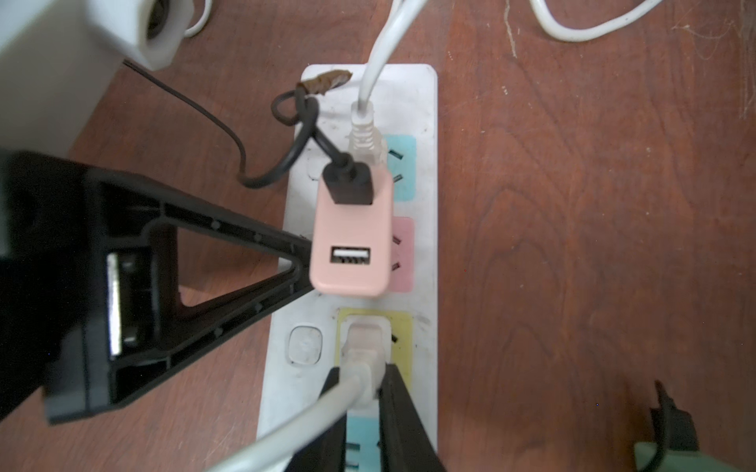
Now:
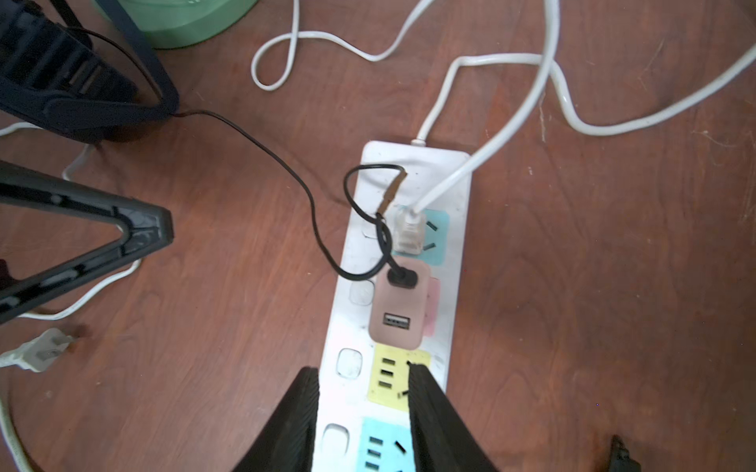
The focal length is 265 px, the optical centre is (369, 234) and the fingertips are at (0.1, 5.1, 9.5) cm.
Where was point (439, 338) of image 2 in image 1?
[420, 292]
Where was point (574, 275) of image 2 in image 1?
[572, 200]
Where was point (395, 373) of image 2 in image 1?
[367, 346]
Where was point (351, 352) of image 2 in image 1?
[305, 330]
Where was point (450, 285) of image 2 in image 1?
[427, 224]
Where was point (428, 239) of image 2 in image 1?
[393, 170]
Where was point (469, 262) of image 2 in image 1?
[448, 203]
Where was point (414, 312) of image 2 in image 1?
[374, 239]
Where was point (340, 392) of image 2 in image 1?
[295, 388]
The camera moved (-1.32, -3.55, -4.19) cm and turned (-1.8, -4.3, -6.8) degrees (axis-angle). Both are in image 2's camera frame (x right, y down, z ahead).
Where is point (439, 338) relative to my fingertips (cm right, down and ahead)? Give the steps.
Match in image 1: (420, 292)
Lens distortion: small, but non-square pixels can throw off triangulation
Estimated depth: about 16.3 cm
Right of the camera: about 4.3 cm
Down from the camera: about 6.0 cm
From the fingertips = (right, down, depth) - fingertips = (4.3, 6.0, 16.3) - (0.1, 5.1, 9.5) = (4.2, 0.9, 6.8) cm
Between the fingers? no
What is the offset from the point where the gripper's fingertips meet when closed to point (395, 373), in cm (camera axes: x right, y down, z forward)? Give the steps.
Match in image 1: (367, 346)
Lens distortion: small, but non-square pixels can throw off triangulation
Estimated depth: about 16.2 cm
Right of the camera: about 1.6 cm
Down from the camera: about 7.9 cm
From the fingertips = (right, down, depth) - fingertips = (1.6, 7.9, 16.2) - (0.1, 5.1, 9.5) = (1.5, 2.8, 6.7) cm
Between the fingers? no
